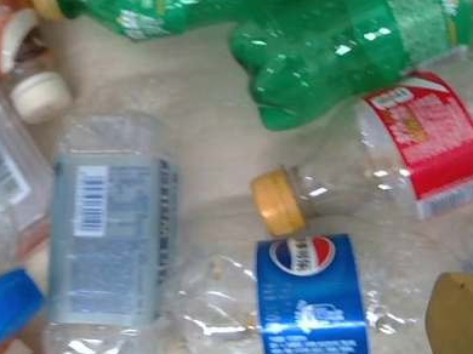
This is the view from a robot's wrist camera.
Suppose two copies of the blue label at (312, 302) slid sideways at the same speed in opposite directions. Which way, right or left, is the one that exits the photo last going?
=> Left
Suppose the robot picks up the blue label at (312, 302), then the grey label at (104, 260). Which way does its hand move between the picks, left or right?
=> Left
